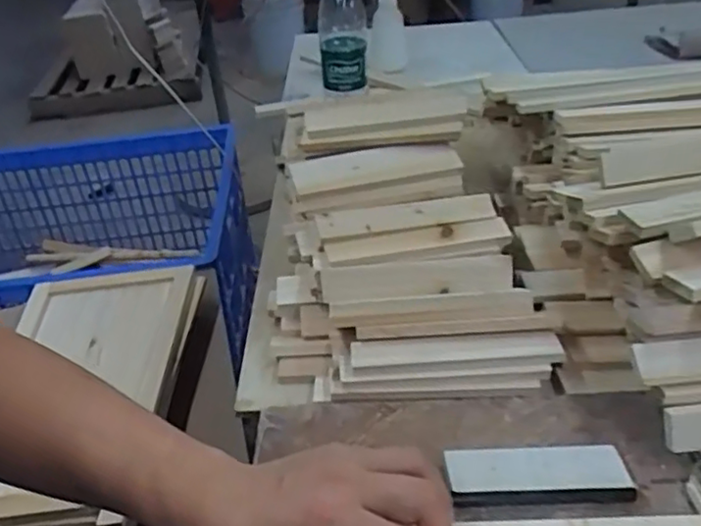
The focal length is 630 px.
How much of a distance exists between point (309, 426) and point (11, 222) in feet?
5.081

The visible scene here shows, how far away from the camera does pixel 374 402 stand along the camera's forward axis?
0.481 m

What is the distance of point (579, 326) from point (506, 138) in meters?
0.408

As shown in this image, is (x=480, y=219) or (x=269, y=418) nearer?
(x=269, y=418)

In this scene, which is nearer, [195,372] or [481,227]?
[481,227]

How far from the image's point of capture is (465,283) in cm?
51.7

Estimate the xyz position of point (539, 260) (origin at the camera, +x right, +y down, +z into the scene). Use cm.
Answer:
(16.9, -0.2, 57.5)

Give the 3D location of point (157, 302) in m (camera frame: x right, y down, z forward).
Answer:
(-0.312, 0.064, 1.015)

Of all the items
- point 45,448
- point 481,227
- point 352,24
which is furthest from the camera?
point 352,24

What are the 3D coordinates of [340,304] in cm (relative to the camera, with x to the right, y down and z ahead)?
(-0.8, 3.3, 50.3)

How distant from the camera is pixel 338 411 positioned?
48.1 cm

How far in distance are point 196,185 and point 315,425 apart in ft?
4.443

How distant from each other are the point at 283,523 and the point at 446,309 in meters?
0.220

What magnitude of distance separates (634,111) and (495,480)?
1.436 ft

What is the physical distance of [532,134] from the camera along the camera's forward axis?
76.2 cm

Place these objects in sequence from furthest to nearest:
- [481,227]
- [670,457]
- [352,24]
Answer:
[352,24]
[481,227]
[670,457]

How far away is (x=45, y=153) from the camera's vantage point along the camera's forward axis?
5.371ft

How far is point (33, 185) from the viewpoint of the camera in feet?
5.486

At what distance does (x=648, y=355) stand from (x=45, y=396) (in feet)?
1.275

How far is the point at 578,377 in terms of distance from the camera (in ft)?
1.618

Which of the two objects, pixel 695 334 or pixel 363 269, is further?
pixel 363 269

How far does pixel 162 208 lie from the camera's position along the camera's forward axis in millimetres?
1752

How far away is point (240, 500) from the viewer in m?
0.362
